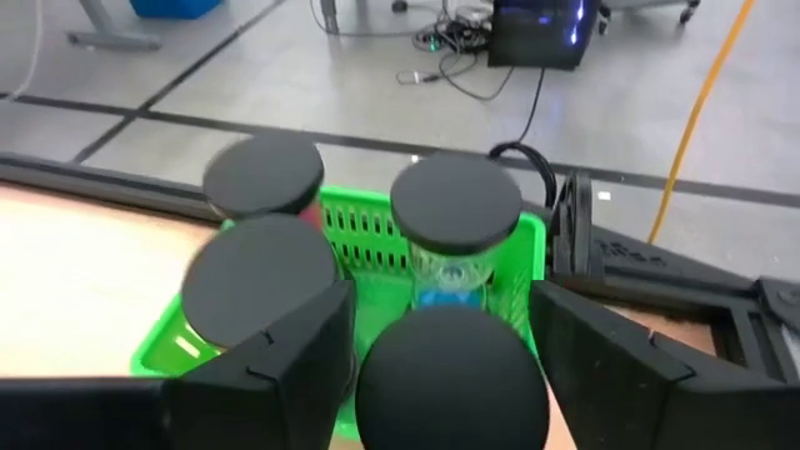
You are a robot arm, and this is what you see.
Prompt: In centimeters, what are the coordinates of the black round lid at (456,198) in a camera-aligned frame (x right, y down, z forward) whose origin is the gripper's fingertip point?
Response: (1.0, -2.9, 4.1)

